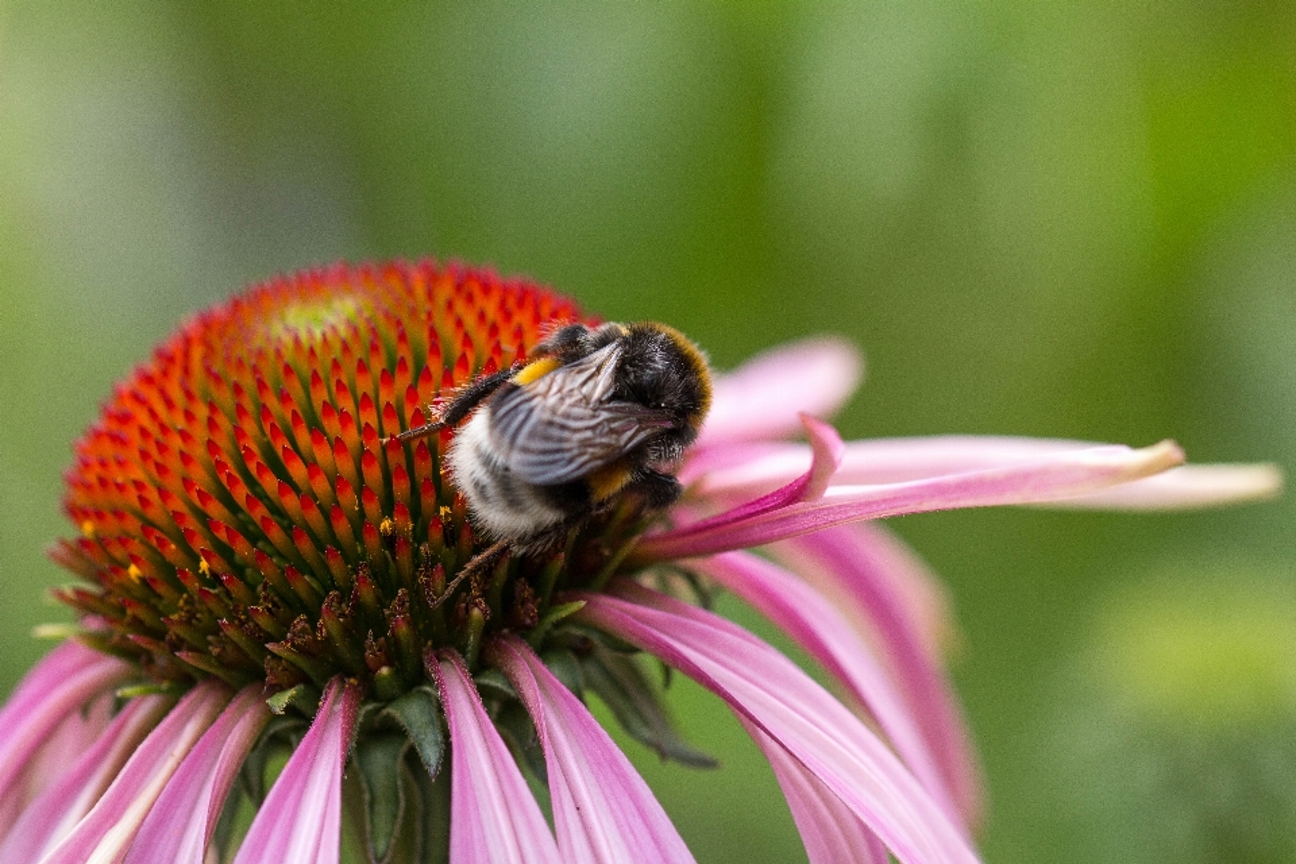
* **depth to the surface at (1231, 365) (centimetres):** 16.2
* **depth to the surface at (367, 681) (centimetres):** 11.1
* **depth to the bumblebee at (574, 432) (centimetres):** 10.6
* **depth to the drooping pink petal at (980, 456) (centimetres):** 13.2
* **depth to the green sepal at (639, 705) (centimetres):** 11.8
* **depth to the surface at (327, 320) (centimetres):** 12.8
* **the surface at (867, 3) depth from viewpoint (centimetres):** 15.2
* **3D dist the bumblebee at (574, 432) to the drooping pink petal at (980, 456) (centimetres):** 3.6
